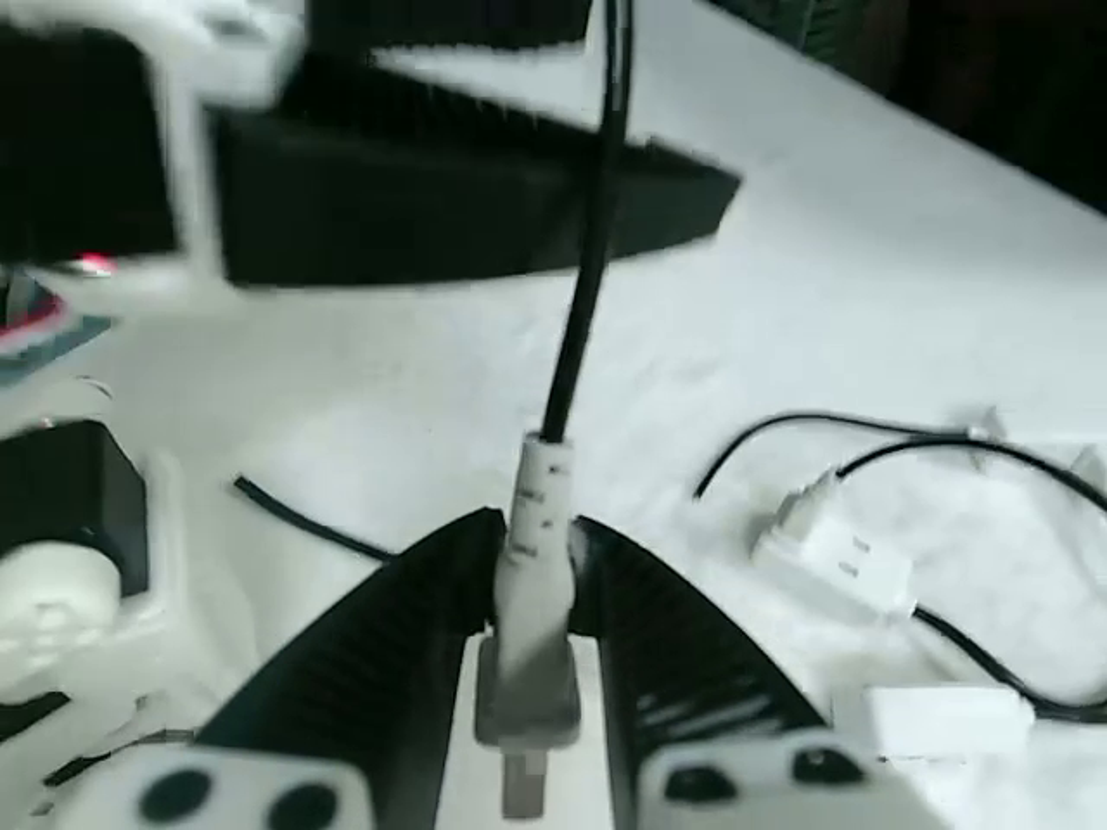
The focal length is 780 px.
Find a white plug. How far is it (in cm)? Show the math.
Pixel: (813, 554)
Edges: (781, 507), (883, 620)
Size in pixels = sqrt((883 - 781)^2 + (620 - 507)^2) = 152 px
Real size: about 5.0 cm
Distance from the camera = focal length * real size / size in pixels = 780 * 5.0 / 152 = 25.7 cm
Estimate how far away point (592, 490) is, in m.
0.303
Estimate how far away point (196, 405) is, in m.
0.318
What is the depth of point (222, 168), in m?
0.078
